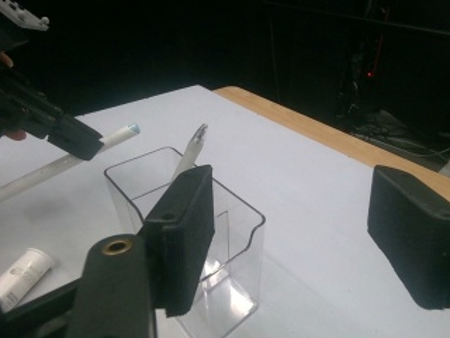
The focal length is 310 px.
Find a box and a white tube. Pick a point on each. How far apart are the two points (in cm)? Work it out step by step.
Box: at (139, 178), depth ~ 26.4 cm
White tube: at (16, 282), depth ~ 24.6 cm
Difference across the image ~ 12.6 cm
Depth difference = 26.4 - 24.6 = 1.8 cm
Distance = sqrt(difference across the image**2 + depth difference**2) = sqrt(12.6**2 + 1.8**2) = 12.7 cm
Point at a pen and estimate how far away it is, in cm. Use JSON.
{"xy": [42, 173], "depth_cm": 28.4}
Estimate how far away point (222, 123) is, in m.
0.547
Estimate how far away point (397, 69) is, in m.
1.866
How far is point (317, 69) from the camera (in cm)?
157.8
